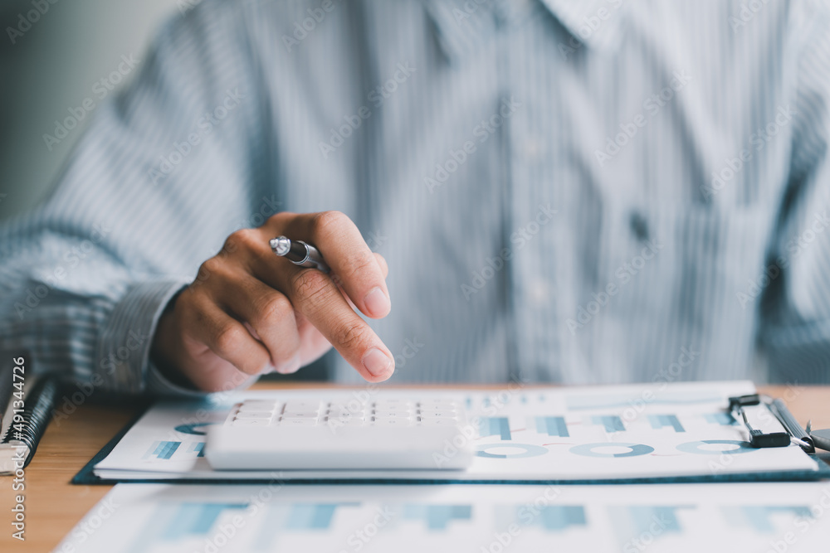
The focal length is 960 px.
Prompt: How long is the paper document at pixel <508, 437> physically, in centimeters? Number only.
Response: 31.0

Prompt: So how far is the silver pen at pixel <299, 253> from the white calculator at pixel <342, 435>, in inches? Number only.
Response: 3.8

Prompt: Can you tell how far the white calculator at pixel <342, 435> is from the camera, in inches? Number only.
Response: 15.3

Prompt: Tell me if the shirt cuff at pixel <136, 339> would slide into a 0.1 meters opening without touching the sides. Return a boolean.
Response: True

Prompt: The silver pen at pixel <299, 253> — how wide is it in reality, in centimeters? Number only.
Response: 1.1

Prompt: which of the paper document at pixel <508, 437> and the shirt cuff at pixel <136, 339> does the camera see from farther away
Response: shirt cuff

